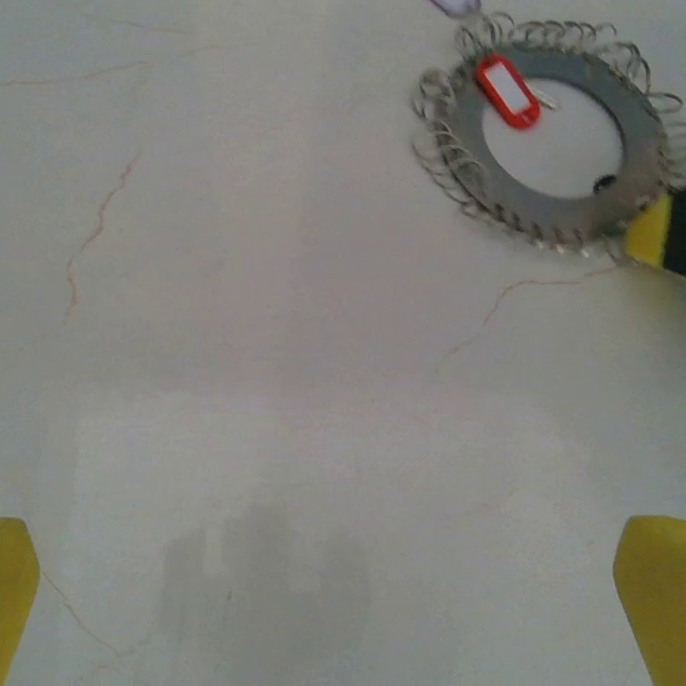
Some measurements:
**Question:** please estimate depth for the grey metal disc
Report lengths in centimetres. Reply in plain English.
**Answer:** Close to 31.9 cm.

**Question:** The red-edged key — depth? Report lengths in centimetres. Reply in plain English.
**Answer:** 34.2 cm.

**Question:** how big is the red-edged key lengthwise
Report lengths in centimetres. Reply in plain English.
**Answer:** 5.1 cm or so.

